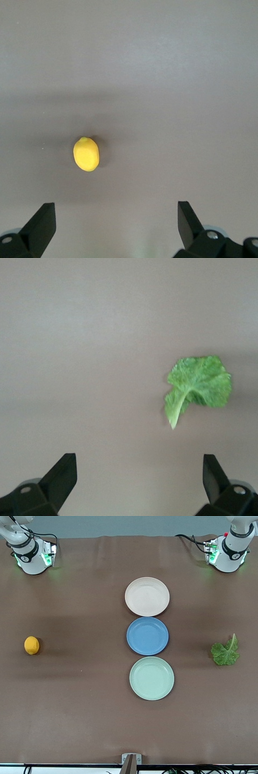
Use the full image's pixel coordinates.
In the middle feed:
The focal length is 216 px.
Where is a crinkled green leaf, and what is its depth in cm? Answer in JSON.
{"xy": [198, 385], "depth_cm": 44.3}
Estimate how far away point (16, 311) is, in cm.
44.0
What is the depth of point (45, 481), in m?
0.115
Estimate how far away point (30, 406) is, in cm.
48.5
